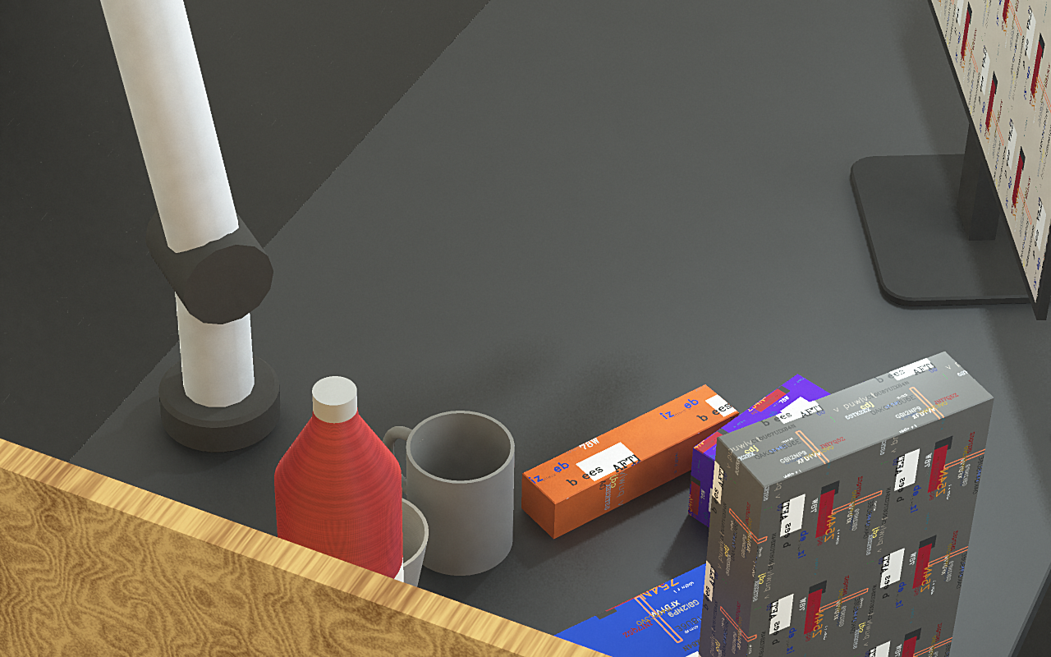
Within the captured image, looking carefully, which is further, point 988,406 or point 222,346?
point 222,346

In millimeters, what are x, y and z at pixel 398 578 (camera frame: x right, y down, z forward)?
(-90, 177, 1834)

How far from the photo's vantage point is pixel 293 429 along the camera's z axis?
85.70 inches

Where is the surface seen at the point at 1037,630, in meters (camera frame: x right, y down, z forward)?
(0.607, 0.358, 3.072)

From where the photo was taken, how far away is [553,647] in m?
1.34

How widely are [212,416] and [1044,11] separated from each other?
2.454ft

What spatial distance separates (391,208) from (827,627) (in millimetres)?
745

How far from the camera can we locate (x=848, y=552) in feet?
5.91

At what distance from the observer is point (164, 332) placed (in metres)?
3.47

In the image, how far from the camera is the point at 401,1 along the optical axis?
411.5cm

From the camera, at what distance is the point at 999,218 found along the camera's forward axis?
240.5 centimetres

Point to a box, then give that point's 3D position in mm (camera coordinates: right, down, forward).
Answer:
(621, 462), at (78, 108, 2093)

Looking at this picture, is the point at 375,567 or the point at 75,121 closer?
the point at 375,567

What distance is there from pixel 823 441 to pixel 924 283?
24.28 inches

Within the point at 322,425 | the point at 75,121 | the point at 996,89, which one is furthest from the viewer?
the point at 75,121

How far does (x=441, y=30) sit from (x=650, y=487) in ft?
6.66

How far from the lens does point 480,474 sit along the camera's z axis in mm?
2084

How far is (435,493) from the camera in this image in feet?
6.55
